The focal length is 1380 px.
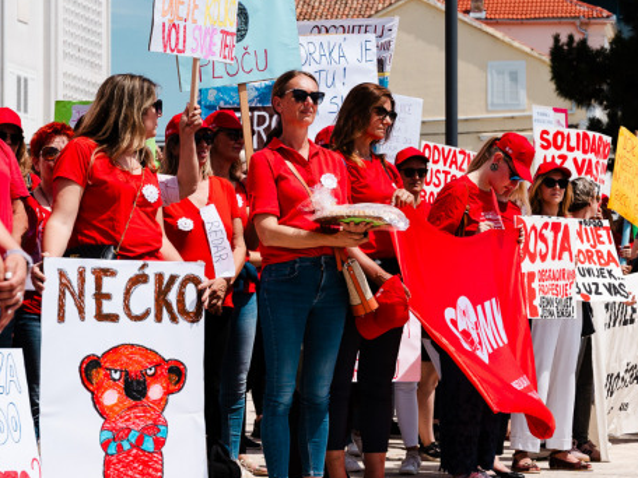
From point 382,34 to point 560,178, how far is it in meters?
4.46

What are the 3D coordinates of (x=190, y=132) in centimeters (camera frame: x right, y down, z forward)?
(-64, -53, 690)

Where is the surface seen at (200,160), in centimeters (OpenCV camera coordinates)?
(-64, -43, 753)

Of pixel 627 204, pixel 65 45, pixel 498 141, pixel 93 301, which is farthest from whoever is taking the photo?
pixel 65 45

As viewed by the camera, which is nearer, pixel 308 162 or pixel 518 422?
pixel 308 162

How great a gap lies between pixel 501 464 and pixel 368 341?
192 cm

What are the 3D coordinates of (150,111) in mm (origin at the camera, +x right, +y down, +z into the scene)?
(-748, -568, 6140)

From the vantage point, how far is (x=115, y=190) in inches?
238

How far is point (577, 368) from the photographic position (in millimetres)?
9335

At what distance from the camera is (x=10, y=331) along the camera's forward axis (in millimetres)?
6539

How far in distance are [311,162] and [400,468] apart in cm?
296

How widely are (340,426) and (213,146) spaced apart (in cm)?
201

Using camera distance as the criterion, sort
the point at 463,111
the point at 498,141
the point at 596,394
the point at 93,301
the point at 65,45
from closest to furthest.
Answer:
the point at 93,301, the point at 498,141, the point at 596,394, the point at 65,45, the point at 463,111

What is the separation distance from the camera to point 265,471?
8.46m

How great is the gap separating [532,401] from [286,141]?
6.33 feet

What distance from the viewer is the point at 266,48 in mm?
10517

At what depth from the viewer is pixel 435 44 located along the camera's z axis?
58.4 meters

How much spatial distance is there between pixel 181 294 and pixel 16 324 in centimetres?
84

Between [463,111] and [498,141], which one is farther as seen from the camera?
[463,111]

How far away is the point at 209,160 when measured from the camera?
7776 millimetres

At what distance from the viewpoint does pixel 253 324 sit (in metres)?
7.41

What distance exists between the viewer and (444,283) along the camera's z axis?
23.1 feet

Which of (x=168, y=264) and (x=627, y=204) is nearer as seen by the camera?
(x=168, y=264)
